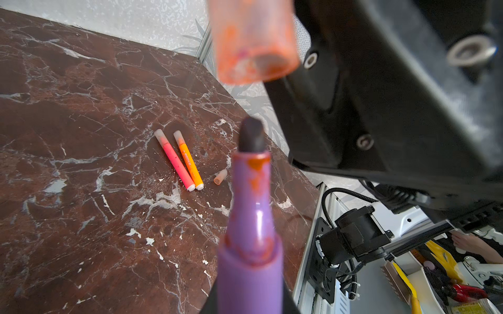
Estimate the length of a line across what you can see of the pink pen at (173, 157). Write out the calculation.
Physical span ≈ 13.5 cm
Endpoints: (157, 129), (192, 190)
Apparent span = sqrt((192 - 157)^2 + (190 - 129)^2) = 70 px
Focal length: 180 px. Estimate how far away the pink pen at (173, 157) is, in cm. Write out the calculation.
Depth = focal length * physical span / apparent span = 180 * 13.5 / 70 = 34.7 cm
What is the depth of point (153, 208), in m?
0.261
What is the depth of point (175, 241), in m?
0.252
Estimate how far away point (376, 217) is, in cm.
32.9
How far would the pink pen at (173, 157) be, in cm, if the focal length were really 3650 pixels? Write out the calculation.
Depth = focal length * physical span / apparent span = 3650 * 13.5 / 70 = 703.9 cm
